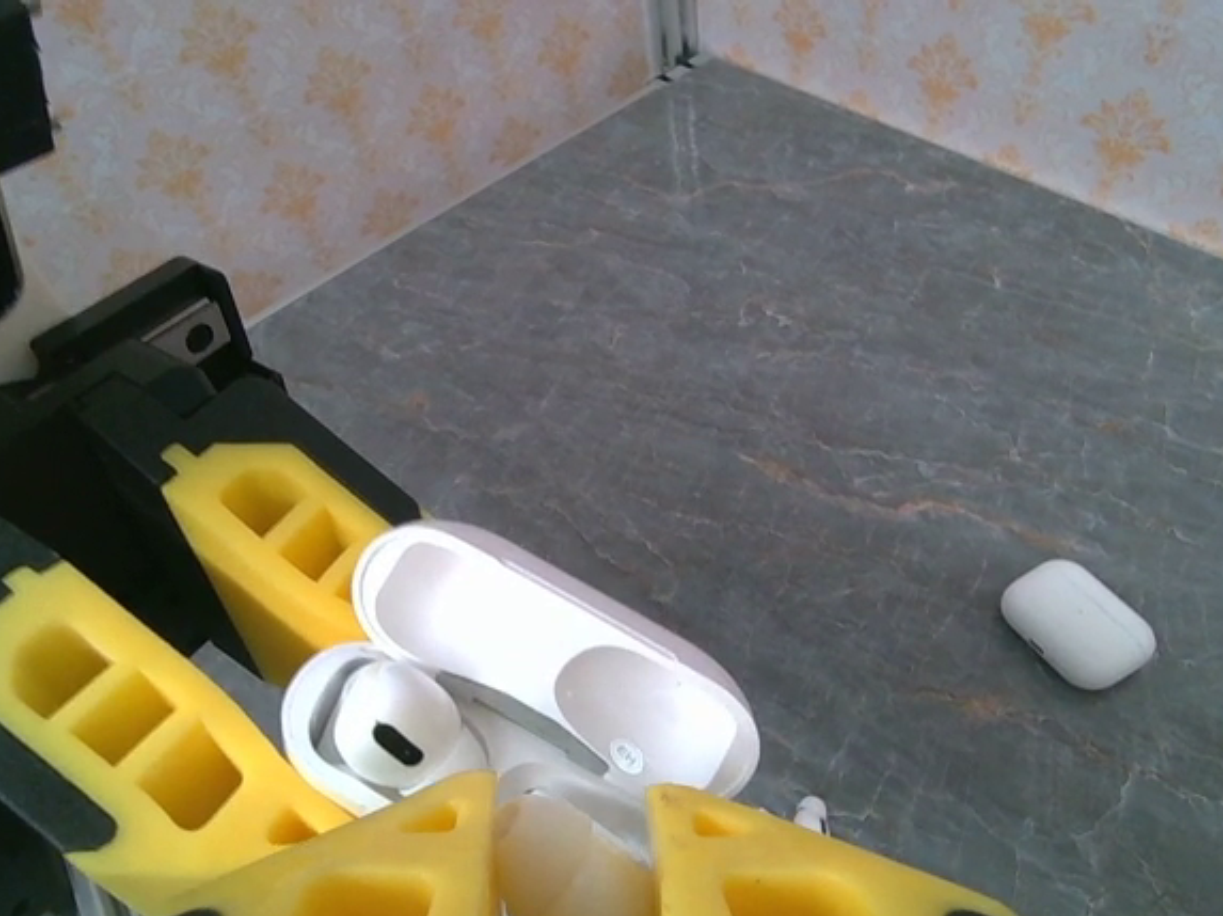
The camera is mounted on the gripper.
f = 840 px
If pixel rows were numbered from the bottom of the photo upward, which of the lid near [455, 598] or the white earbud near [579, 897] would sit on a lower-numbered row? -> the white earbud
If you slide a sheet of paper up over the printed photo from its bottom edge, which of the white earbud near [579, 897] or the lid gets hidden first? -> the white earbud
